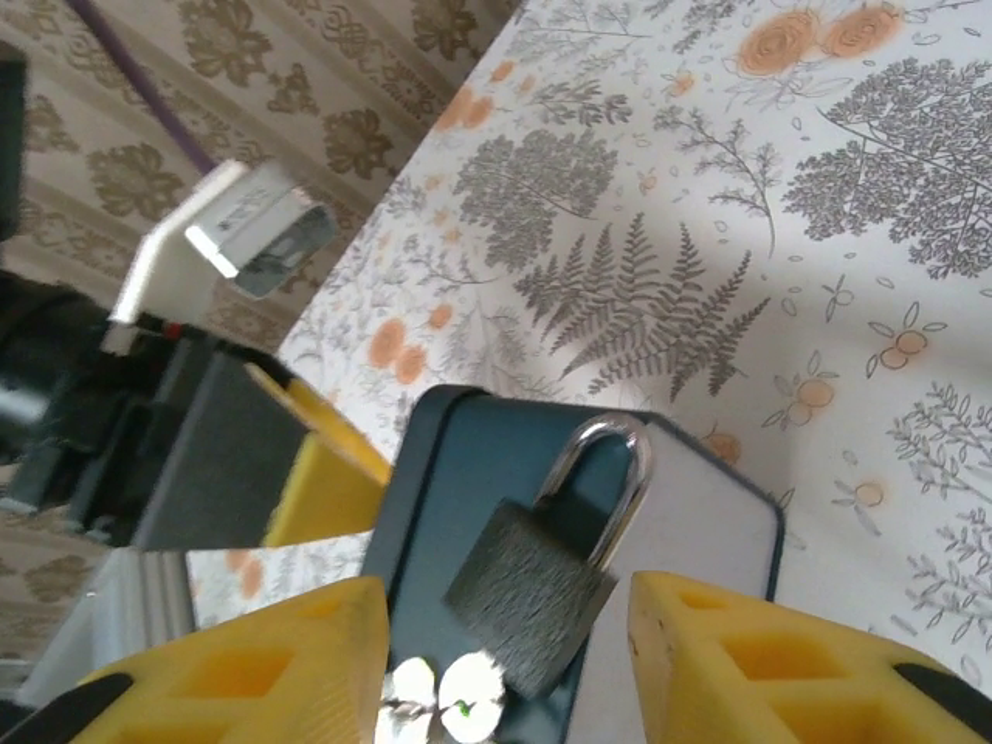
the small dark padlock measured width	2.9 centimeters
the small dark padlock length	5.9 centimeters
